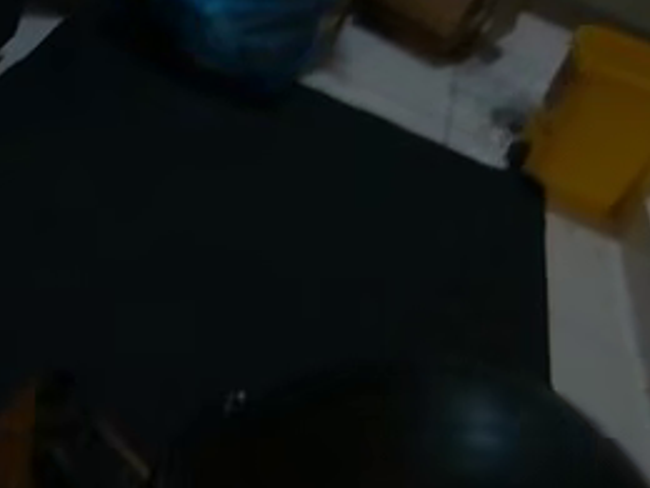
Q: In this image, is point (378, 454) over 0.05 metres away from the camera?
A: Yep
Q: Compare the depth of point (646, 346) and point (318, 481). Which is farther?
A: Point (646, 346)
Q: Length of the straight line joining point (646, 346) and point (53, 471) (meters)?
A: 1.001 metres
